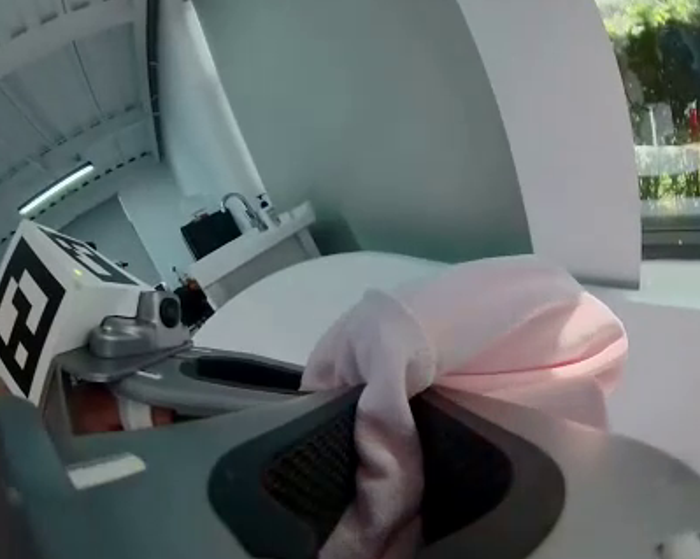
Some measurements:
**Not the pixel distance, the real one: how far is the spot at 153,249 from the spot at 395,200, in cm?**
Around 517.5 cm, point to point.

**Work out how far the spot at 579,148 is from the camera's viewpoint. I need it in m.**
The camera is 0.291 m from the spot at 579,148.

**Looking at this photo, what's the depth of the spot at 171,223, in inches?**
Around 176.5 in.

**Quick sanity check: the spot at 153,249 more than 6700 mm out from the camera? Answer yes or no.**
No.

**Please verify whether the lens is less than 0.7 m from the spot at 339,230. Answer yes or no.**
No.

